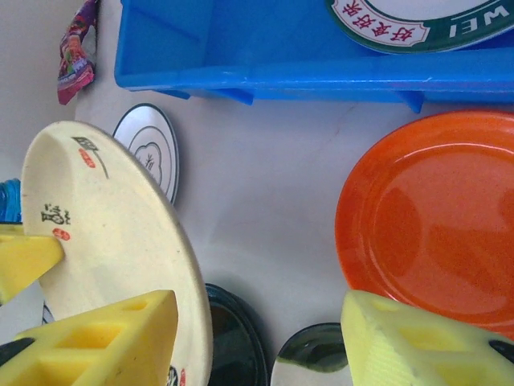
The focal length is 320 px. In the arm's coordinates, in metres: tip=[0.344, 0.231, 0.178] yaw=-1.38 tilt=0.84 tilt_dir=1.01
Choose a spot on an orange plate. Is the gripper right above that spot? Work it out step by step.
Orange plate: pixel (426, 226)
Going straight down, the gripper lands at: (403, 254)
Error right in the image ≈ 0.015 m
Error up in the image ≈ 0.020 m
Image right, in the arm's axes = (cos(yaw), sin(yaw)) = (cos(-1.38), sin(-1.38)) = (0.190, -0.982)
Image up, in the arm's axes = (-sin(yaw), cos(yaw)) = (0.982, 0.190)
Move = error right × image right + error up × image up = 0.015 × (0.190, -0.982) + 0.020 × (0.982, 0.190) = (0.022, -0.011) m
Target = tip + move = (0.344, 0.231) + (0.022, -0.011) = (0.366, 0.220) m
Distance to move = √(0.022² + (-0.011)²) = 0.025 m
Lined up (within 0.02 m)? 0.025 ≥ 0.02, so no
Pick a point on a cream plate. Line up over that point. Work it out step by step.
Cream plate: pixel (105, 242)
Going straight down, the gripper lands at: (403, 254)
Error right in the image ≈ -0.115 m
Error up in the image ≈ 0.011 m
Image right, in the arm's axes = (cos(yaw), sin(yaw)) = (cos(-1.38), sin(-1.38)) = (0.190, -0.982)
Image up, in the arm's axes = (-sin(yaw), cos(yaw)) = (0.982, 0.190)
Move = error right × image right + error up × image up = -0.115 × (0.190, -0.982) + 0.011 × (0.982, 0.190) = (-0.011, 0.115) m
Target = tip + move = (0.344, 0.231) + (-0.011, 0.115) = (0.333, 0.346) m
Distance to move = √((-0.011)² + 0.115²) = 0.116 m
Lined up before moving (within 0.02 m)? 0.116 ≥ 0.02, so no
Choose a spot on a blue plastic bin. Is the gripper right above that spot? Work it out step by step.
Blue plastic bin: pixel (281, 48)
Going straight down, the gripper lands at: (403, 254)
Error right in the image ≈ -0.097 m
Error up in the image ≈ 0.177 m
Image right, in the arm's axes = (cos(yaw), sin(yaw)) = (cos(-1.38), sin(-1.38)) = (0.190, -0.982)
Image up, in the arm's axes = (-sin(yaw), cos(yaw)) = (0.982, 0.190)
Move = error right × image right + error up × image up = -0.097 × (0.190, -0.982) + 0.177 × (0.982, 0.190) = (0.155, 0.129) m
Target = tip + move = (0.344, 0.231) + (0.155, 0.129) = (0.499, 0.360) m
Distance to move = √(0.155² + 0.129²) = 0.202 m
Lined up (within 0.02 m)? 0.202 ≥ 0.02, so no
